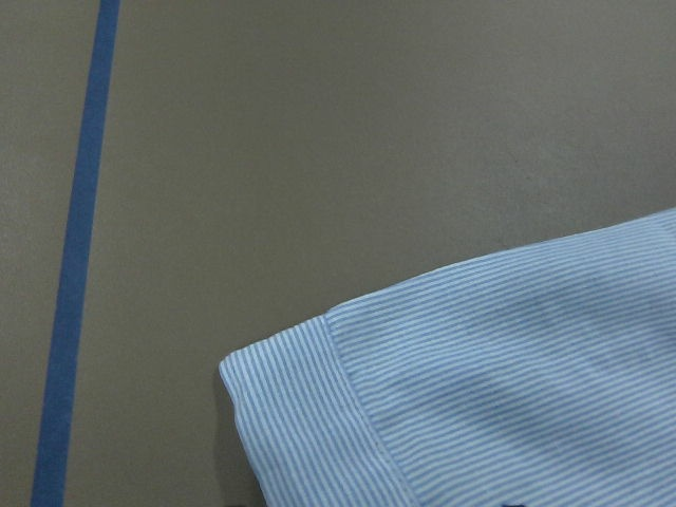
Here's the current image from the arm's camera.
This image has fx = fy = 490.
Determine whether the cuff near (317,421) or point (621,60) is closer to the camera. The cuff near (317,421) is in front.
Point (55,386) — depth? Roughly 173 millimetres.
Point (158,220) and point (120,483): which of them is farther from the lens? Point (158,220) lies farther out.
whats closer to the camera point (138,391) or point (265,20) The nearer one is point (138,391).
Tell me how far into the scene point (171,312) sits, measured from the camera. Approximately 190 millimetres.
dist point (120,483) to the cuff near (317,421)? That's roughly 68 millimetres.
